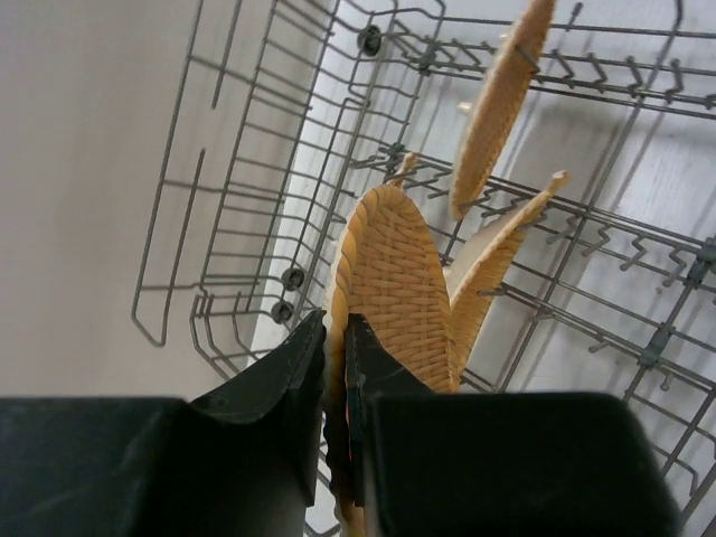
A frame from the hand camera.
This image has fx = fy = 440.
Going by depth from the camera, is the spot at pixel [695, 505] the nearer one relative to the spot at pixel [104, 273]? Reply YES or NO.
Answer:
YES
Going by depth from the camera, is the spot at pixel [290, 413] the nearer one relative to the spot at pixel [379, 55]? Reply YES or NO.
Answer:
YES
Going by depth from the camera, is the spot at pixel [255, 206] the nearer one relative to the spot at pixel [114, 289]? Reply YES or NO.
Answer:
NO
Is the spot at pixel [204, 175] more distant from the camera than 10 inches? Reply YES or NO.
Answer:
YES
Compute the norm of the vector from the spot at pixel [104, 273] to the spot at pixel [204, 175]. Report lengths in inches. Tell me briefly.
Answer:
About 6.9 inches apart.
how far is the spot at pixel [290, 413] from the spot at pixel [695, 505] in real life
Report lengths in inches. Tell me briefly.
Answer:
About 15.8 inches apart.
